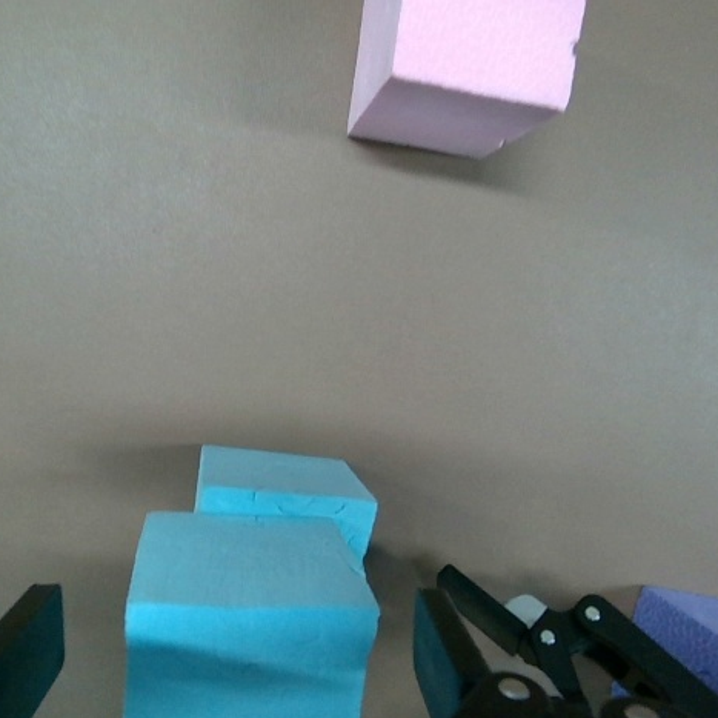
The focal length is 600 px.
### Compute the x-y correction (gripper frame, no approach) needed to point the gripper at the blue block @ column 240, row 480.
Left 0.002 metres, then up 0.025 metres.

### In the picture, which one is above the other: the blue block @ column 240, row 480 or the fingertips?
The blue block @ column 240, row 480.

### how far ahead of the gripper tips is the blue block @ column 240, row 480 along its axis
About 0.035 metres.

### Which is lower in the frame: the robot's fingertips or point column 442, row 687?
Point column 442, row 687.

